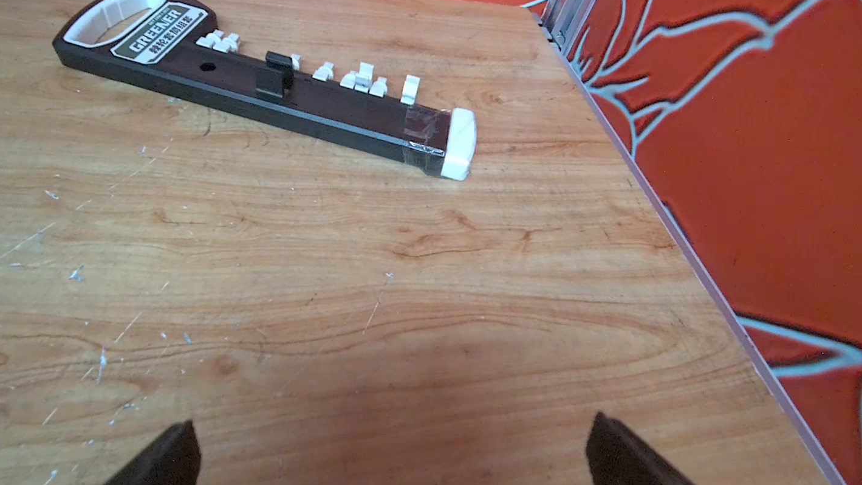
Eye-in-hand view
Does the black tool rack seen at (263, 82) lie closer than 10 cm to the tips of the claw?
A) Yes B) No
B) No
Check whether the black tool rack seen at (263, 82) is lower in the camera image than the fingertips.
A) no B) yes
A) no
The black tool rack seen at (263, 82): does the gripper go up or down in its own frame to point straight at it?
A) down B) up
B) up
